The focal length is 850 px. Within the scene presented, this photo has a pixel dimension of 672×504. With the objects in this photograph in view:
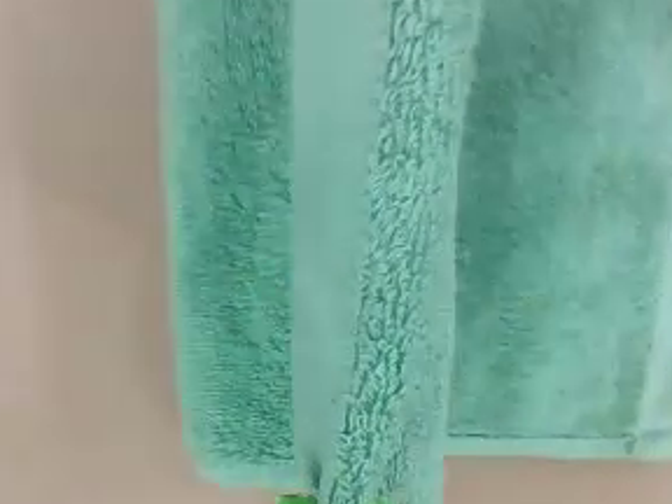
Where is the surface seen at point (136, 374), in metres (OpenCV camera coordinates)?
(-0.062, 0.038, 0.257)

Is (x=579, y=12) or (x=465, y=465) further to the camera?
(x=465, y=465)

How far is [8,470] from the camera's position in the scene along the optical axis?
26.4 cm

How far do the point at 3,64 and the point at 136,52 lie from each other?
0.041 m

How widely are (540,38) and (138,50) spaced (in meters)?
0.115

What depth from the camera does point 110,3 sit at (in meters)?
0.231

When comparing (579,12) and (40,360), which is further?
(40,360)

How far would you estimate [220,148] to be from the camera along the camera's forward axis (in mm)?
231

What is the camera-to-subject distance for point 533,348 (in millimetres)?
255

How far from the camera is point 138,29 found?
23.3cm

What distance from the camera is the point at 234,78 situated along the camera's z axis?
0.226 m

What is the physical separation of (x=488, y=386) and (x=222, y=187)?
10.1cm

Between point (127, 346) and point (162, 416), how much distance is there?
2.5 cm

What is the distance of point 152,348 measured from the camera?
255 mm

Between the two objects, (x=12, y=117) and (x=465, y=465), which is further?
(x=465, y=465)

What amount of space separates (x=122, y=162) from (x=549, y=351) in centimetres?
14.1

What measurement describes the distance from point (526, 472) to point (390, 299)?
0.480 feet

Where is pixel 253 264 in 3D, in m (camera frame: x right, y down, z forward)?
(-0.023, 0.003, 0.237)

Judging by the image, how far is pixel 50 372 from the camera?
0.841 ft

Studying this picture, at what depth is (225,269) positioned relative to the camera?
24.0 centimetres

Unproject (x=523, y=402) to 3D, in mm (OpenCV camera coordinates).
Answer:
(59, 47, 259)
